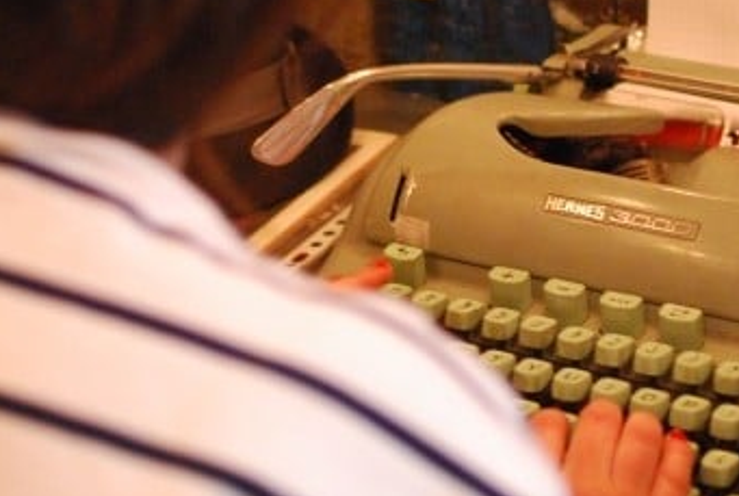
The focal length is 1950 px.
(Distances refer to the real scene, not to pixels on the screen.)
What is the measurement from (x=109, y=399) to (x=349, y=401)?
8 cm

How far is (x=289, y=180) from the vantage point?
165 centimetres

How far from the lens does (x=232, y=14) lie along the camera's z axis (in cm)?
70

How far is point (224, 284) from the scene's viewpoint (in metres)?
0.63

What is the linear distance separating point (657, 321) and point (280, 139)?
1.27 feet

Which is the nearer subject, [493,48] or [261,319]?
[261,319]

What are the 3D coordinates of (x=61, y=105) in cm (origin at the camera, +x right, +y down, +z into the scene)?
(-11, -5, 69)

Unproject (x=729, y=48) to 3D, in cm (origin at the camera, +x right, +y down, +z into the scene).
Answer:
(28, -16, 153)

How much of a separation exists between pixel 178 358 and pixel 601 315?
2.26ft

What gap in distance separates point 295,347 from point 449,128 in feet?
2.66

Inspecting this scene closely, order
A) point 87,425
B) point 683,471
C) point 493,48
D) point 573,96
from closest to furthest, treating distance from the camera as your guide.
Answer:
1. point 87,425
2. point 683,471
3. point 573,96
4. point 493,48

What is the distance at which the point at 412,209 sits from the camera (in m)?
1.38

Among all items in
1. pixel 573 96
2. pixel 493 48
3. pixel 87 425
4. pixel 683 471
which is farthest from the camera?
pixel 493 48

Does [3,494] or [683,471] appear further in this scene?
[683,471]

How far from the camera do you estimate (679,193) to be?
1.30 metres

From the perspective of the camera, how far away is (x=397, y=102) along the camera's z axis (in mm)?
1878

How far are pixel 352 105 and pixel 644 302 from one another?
2.00 ft

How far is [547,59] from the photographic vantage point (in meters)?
1.67

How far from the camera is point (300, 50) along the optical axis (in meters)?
1.71

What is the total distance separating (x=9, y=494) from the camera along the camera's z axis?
0.62 m

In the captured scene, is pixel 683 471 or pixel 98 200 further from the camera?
pixel 683 471

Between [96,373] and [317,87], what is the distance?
1.09 m

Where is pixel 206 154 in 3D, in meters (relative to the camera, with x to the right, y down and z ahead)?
(-0.13, -0.07, 1.51)
